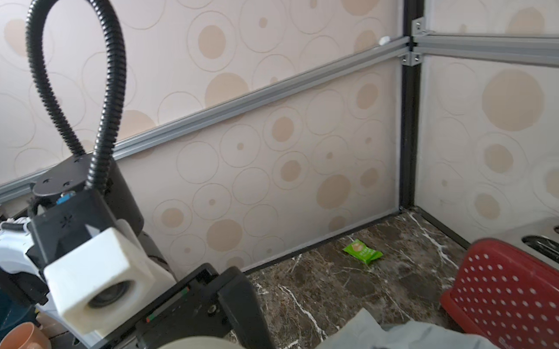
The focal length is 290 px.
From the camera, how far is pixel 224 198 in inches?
29.77

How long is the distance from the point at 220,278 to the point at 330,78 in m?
0.617

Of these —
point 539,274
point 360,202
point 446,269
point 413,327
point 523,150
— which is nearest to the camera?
point 413,327

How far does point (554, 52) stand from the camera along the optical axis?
51.7cm

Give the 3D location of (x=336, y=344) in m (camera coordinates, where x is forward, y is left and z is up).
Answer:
(0.307, -0.058, -0.167)

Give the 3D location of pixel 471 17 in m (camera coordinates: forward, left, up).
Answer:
(0.637, -0.344, 0.266)

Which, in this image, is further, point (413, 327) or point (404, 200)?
point (404, 200)

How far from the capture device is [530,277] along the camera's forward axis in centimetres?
47.5

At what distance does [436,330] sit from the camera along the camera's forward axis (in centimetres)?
31.4

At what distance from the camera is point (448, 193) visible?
0.827m

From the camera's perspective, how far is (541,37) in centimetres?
53.7

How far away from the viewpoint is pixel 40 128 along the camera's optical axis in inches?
21.00

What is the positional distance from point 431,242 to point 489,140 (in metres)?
0.253

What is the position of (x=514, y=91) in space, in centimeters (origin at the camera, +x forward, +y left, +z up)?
(61.4, -40.5, 13.2)

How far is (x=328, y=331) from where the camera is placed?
0.628 meters

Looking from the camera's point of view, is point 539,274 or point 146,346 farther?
point 539,274

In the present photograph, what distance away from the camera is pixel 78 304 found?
9.2 cm

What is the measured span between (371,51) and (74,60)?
0.629 m

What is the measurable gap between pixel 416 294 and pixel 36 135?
87.3cm

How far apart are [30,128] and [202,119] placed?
0.358 metres

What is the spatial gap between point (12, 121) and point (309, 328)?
74.6 centimetres

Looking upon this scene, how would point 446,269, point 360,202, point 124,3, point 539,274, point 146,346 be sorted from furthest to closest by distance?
point 360,202
point 446,269
point 124,3
point 539,274
point 146,346

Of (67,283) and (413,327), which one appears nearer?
(67,283)
